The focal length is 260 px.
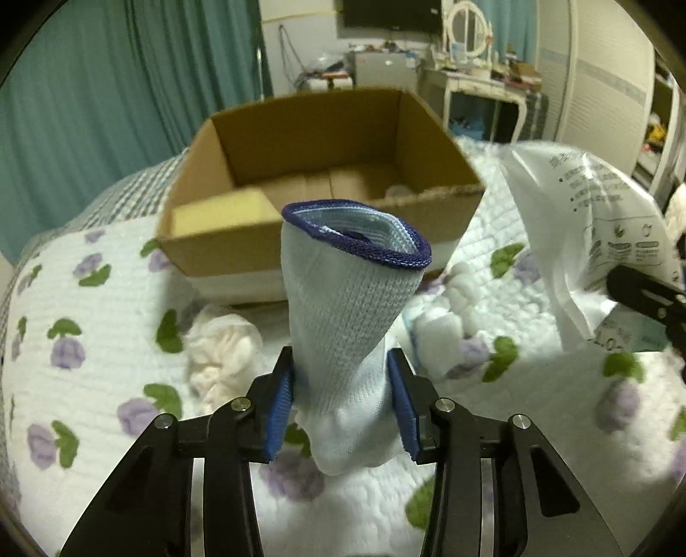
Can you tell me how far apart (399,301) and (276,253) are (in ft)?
0.342

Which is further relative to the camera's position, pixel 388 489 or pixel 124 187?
pixel 124 187

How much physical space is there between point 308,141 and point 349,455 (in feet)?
0.981

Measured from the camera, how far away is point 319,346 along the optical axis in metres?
0.082

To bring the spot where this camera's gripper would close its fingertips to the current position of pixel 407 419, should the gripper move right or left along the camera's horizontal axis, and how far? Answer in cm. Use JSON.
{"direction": "right", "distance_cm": 2.2}

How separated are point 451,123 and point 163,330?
2010mm

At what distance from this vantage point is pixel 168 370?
0.629 ft

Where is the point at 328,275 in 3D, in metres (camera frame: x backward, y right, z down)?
(-0.072, -0.003, -0.003)

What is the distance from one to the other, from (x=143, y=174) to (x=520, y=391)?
642 mm

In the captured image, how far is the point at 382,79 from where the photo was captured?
48.01 inches

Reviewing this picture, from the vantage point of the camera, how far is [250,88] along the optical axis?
1.446 meters

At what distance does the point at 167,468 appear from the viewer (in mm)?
46

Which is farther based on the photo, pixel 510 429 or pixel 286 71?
pixel 286 71

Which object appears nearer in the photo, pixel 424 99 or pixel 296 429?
pixel 296 429

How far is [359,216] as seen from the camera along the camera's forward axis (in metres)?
0.089

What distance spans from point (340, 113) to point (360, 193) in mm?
95

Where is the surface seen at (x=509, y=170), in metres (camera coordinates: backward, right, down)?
(-0.098, 0.080, -0.056)

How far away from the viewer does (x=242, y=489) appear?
4.5 centimetres

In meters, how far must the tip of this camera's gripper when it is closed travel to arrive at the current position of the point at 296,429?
0.083

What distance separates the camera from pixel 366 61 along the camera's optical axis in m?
1.114

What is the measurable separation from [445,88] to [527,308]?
1.743 meters

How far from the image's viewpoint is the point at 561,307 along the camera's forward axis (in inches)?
3.15

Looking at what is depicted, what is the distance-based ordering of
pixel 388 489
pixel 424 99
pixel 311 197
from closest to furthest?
pixel 388 489, pixel 311 197, pixel 424 99

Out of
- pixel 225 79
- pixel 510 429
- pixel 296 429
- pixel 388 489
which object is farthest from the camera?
pixel 225 79

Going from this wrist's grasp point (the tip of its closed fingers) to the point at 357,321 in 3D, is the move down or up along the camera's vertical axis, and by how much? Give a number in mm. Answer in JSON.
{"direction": "up", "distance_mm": 25}

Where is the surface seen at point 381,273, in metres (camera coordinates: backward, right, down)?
(-0.065, 0.010, -0.004)

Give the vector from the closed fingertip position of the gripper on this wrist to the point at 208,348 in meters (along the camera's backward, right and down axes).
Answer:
(-0.035, -0.091, 0.007)
